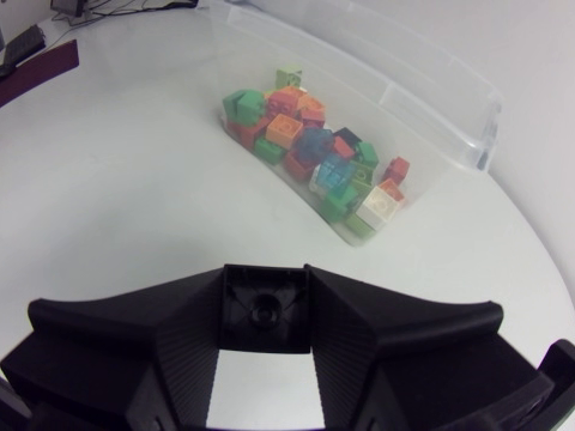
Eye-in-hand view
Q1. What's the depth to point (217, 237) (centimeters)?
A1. 25.8 centimeters

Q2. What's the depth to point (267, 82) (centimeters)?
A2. 21.3 centimeters

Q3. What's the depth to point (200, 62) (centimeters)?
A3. 43.4 centimeters

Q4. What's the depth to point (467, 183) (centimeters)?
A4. 38.2 centimeters

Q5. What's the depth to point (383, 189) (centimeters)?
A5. 19.9 centimeters

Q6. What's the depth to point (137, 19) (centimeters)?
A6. 55.9 centimeters

